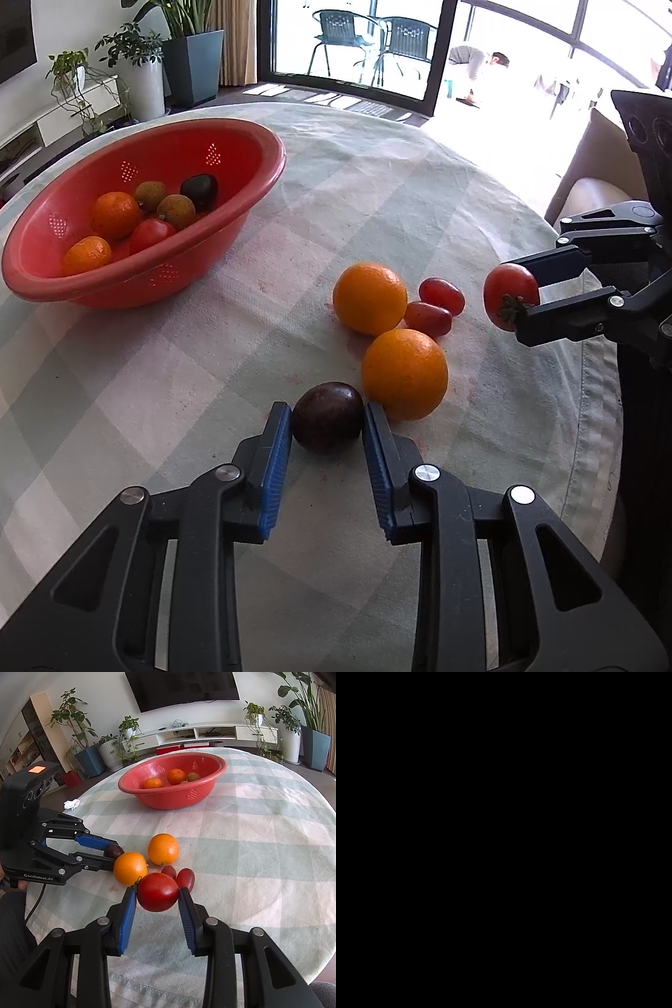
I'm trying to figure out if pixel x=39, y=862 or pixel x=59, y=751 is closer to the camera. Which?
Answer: Pixel x=39, y=862
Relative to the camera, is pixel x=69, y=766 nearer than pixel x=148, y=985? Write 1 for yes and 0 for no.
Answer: 0
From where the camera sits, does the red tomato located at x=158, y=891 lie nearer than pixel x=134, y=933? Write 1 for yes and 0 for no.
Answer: 1
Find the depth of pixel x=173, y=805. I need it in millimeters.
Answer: 241 millimeters
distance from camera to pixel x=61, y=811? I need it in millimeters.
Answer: 1794 millimeters
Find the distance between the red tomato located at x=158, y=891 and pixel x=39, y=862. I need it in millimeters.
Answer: 126 millimeters
